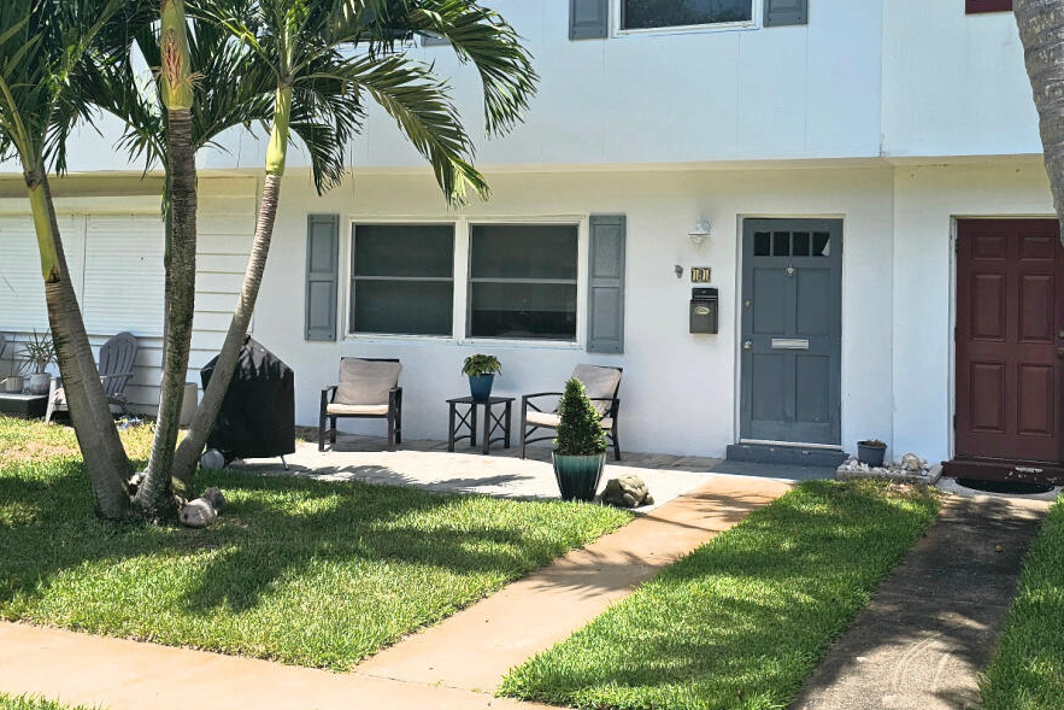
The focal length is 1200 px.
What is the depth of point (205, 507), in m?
7.70
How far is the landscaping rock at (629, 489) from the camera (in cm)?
873.4
